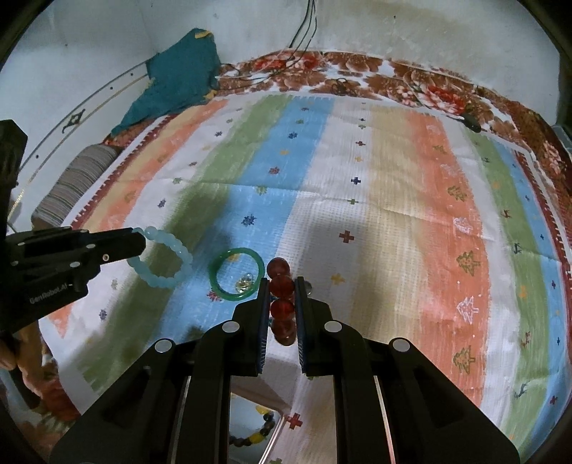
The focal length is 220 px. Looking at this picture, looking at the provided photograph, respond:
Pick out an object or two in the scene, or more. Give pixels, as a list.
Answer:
- green bangle (236, 273)
- pale blue bracelet (161, 261)

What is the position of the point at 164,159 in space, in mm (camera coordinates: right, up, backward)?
(-301, 185, -465)

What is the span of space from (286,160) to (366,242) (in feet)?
0.701

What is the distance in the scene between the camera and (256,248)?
29.4cm

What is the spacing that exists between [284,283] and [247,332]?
46mm

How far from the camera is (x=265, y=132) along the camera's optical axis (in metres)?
0.456

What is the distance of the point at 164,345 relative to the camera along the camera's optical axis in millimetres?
63

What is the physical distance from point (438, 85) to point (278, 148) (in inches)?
25.40

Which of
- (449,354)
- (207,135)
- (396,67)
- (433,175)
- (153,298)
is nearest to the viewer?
(449,354)

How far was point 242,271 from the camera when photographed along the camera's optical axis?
27.6cm

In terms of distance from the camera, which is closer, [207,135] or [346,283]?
[346,283]

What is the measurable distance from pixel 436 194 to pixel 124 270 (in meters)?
0.536

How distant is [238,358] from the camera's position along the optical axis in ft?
0.218

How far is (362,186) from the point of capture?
32.8 centimetres

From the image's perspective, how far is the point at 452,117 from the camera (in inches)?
17.49

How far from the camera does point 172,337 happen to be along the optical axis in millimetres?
229

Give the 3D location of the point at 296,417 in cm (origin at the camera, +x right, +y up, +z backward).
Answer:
(1.2, -18.8, -16.6)

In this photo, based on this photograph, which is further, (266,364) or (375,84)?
(375,84)
